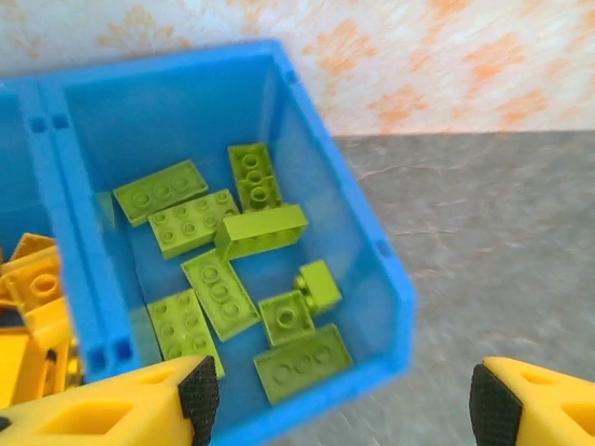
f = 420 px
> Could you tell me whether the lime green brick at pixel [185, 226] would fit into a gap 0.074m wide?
Yes.
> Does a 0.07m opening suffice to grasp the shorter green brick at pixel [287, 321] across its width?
Yes.
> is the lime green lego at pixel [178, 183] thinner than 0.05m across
Yes.
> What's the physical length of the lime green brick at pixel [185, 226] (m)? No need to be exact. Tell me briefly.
0.06m end to end.
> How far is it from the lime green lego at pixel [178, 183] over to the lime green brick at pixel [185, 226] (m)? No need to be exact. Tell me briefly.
approx 0.04m
